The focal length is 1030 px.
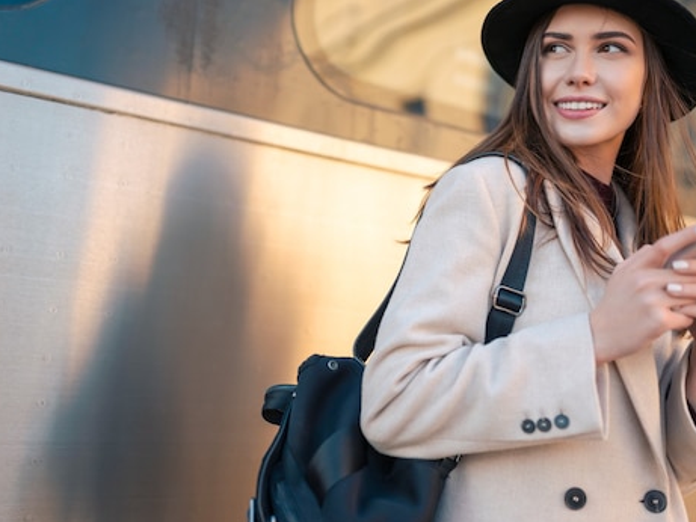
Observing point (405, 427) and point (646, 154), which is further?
point (646, 154)

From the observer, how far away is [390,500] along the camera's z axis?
48.9 inches

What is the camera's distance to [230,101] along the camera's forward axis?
1.81m

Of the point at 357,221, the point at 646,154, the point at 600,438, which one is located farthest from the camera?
the point at 357,221

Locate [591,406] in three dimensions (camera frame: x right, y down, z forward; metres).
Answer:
(0.28, 0.17, 1.18)

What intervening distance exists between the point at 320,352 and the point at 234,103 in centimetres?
47

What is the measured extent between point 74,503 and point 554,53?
990 millimetres

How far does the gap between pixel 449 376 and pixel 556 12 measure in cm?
59

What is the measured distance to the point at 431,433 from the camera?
1223 millimetres

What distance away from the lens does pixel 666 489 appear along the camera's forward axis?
4.34ft

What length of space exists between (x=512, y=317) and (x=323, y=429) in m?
0.28

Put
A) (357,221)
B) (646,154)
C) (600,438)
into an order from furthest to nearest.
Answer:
(357,221) → (646,154) → (600,438)

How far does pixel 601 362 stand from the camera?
1232 mm

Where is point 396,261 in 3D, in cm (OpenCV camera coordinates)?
(9, 0, 200)

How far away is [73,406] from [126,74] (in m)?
0.54

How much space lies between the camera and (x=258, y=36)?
187 centimetres

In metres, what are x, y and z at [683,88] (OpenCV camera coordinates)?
(0.53, -0.27, 1.62)

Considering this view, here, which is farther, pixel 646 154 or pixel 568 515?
pixel 646 154

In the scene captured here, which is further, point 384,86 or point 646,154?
point 384,86

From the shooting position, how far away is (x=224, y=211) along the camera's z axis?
69.9 inches

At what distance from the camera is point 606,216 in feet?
4.58

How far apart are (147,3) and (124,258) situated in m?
0.44

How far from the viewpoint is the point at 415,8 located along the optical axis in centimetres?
212
